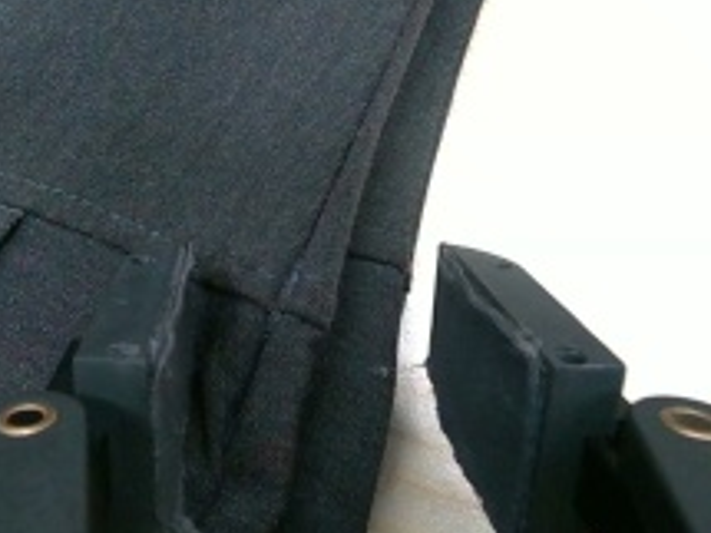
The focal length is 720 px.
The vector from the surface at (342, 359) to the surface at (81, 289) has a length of 52 millimetres.
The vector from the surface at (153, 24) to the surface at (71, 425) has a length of 131 millimetres.
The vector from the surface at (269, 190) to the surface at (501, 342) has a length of 79 millimetres.
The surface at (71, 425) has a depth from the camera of 64 millimetres.
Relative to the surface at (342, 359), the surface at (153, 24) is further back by 41 millimetres.
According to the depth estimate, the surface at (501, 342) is 82 millimetres from the camera.
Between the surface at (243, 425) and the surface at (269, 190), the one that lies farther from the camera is the surface at (269, 190).
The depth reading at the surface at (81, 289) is 133 millimetres.
